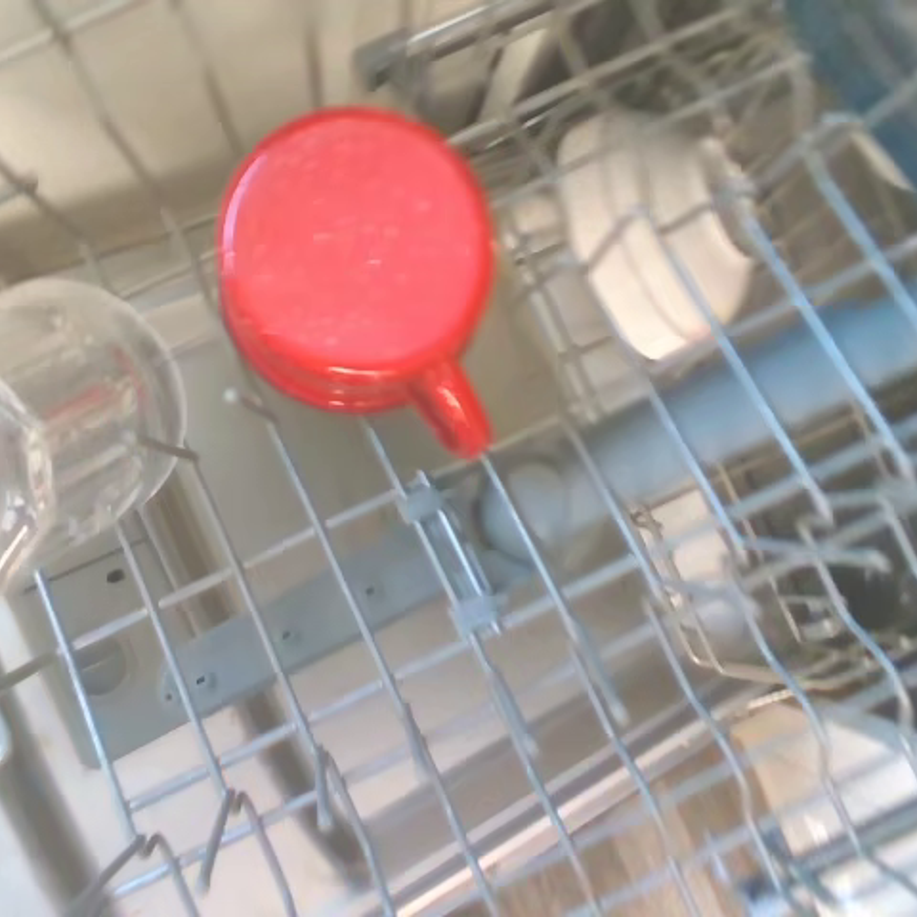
Quick one: is the glossy red mug under 0.2 m wide?
(A) No
(B) Yes
Answer: (B) Yes
i need the depth for the glossy red mug
(A) 0.194 m
(B) 0.116 m
(C) 0.324 m
(D) 0.070 m
Answer: (C) 0.324 m
